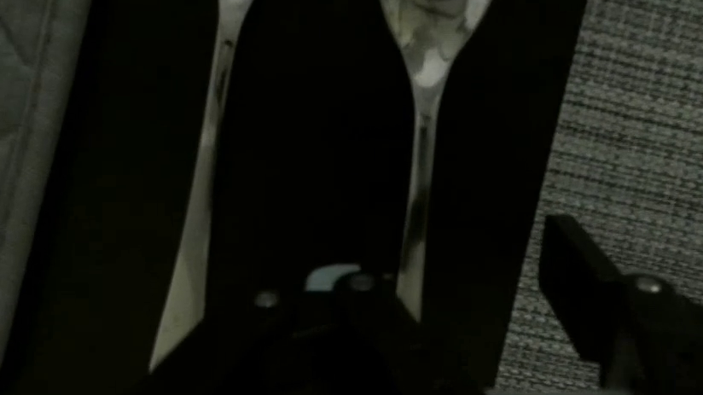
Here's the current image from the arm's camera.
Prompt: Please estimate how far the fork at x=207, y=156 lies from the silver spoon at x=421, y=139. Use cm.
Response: Just about 5.9cm.

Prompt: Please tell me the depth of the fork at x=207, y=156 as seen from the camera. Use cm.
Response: I'd estimate 17.0cm.

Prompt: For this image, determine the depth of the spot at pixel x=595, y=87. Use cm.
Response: It's about 17.6cm away.

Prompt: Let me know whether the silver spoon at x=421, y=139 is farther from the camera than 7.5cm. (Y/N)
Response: Y

